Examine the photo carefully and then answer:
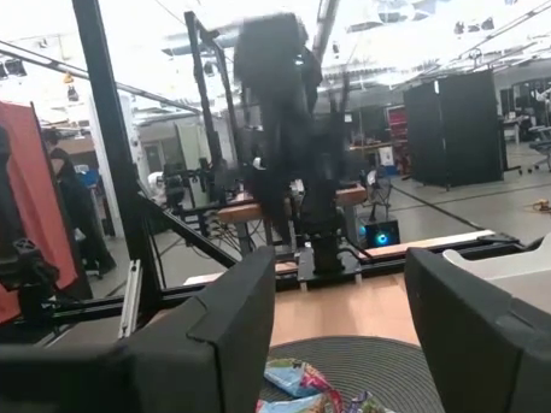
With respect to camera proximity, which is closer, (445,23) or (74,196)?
(74,196)

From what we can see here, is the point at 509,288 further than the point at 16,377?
Yes

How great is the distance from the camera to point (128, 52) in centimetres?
452.5

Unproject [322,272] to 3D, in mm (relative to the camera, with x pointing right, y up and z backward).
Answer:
(96, -133, -776)

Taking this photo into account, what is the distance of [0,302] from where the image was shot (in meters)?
2.53

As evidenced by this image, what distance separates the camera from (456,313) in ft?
0.25

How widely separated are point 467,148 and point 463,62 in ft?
3.82

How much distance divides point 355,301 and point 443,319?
1.976ft

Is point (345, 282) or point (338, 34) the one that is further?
point (338, 34)

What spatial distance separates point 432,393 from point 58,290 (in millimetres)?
791

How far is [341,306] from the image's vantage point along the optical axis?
2.145ft

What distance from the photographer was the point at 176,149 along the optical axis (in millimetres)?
4545

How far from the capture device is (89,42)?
0.75 metres

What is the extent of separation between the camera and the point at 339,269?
0.77 metres

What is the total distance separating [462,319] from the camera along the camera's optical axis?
0.07 m

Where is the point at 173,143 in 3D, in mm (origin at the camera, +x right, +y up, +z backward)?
(-1159, 719, -4545)

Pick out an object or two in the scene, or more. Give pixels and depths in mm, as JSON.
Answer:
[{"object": "mat", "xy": [341, 336], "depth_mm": 544}]

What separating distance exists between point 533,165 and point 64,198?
18.745 feet
